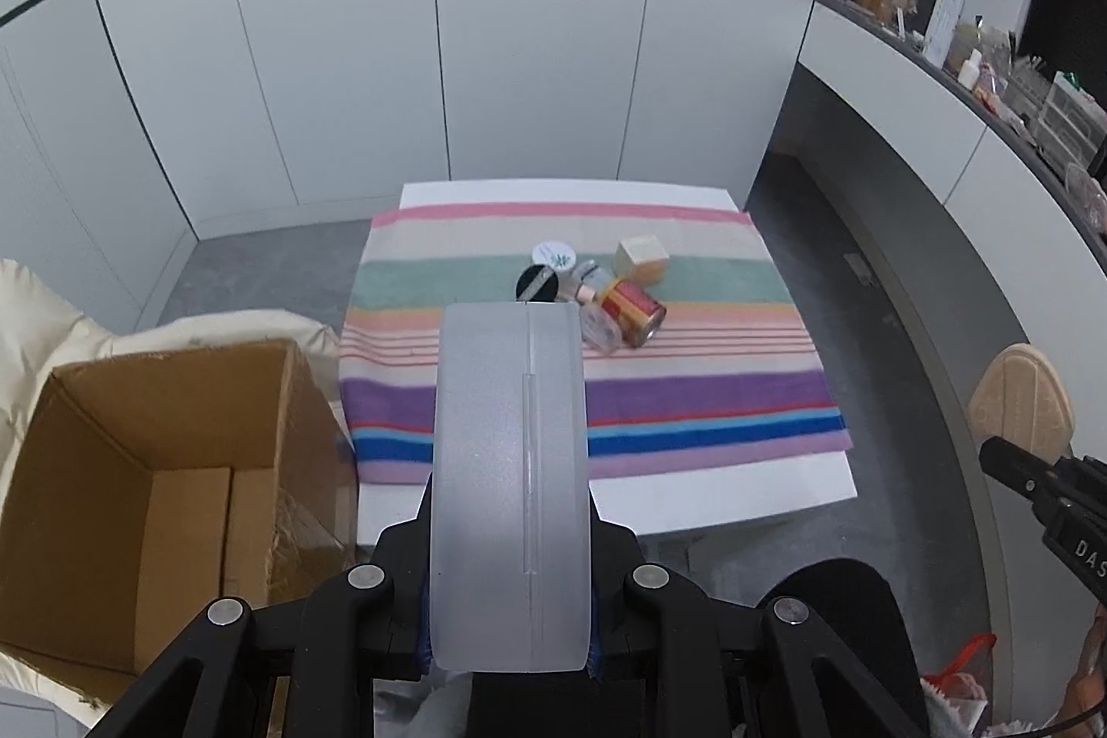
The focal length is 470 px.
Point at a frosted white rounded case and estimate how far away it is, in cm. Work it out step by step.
Pixel: (510, 464)
Edges: (432, 487), (589, 487)
Apparent span = 589 - 432 = 157 px
Physical span: about 2.9 cm
Depth = focal length * physical span / apparent span = 470 * 2.9 / 157 = 8.7 cm
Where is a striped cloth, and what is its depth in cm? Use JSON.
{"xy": [698, 387], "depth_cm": 49.9}
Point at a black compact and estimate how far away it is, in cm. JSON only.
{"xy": [536, 285], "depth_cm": 54.3}
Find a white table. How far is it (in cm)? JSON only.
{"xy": [736, 503], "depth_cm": 42.5}
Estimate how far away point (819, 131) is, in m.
1.472
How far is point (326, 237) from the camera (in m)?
1.311
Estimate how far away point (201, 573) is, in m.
0.404
